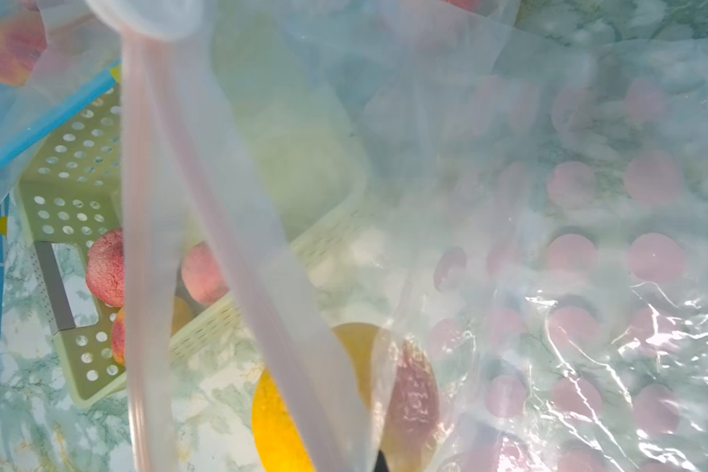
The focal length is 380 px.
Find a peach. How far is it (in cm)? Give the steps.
Pixel: (105, 276)
Edge pixels: (104, 235), (104, 303)
Size in pixels = 303 - 235 = 68 px
Actual size ≈ 5.7 cm
Distance from the camera = focal length * actual size / size in pixels = 380 * 5.7 / 68 = 31.9 cm
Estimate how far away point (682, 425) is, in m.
0.21
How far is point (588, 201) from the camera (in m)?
0.23
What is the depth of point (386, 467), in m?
0.09
